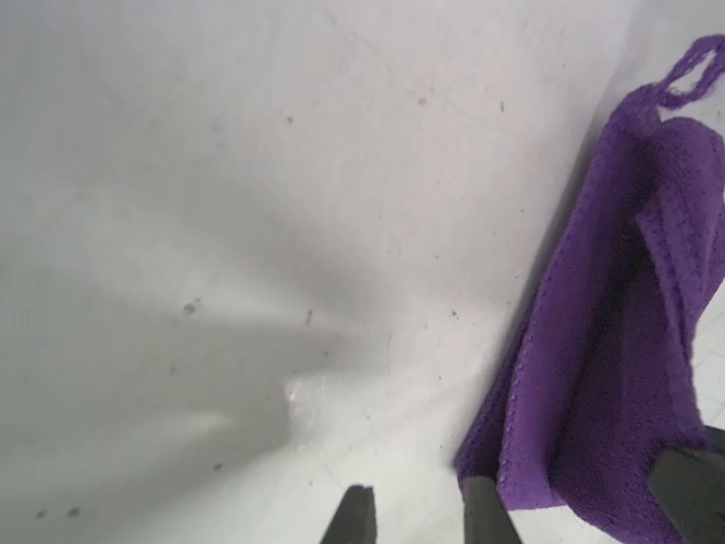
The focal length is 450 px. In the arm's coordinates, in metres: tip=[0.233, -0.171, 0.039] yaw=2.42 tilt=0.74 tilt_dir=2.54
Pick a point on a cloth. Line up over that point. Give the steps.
Cloth: pixel (610, 327)
Spot straight below the gripper: (332, 432)
Gap right in the picture ≈ 0.107 m
Gap up in the picture ≈ -0.008 m (as if seen from straight overhead; perspective puts the point's pixel above the landing spot)
Picture right, in the arm's axes = (cos(yaw), sin(yaw)) = (cos(2.42), sin(2.42)) = (-0.751, 0.661)
Picture up, in the arm's axes = (-sin(yaw), cos(yaw)) = (-0.661, -0.751)
Move = gap right · picture right + gap up · picture up = 0.107 · (-0.751, 0.661) + (-0.008) · (-0.661, -0.751) = (-0.075, 0.077) m
Target = tip + move = (0.233, -0.171) + (-0.075, 0.077) = (0.158, -0.094) m
Length of the move = √((-0.075)² + 0.077²) = 0.107 m
Lined up before moving (within 0.02 m)? 0.107 ≥ 0.02, so no
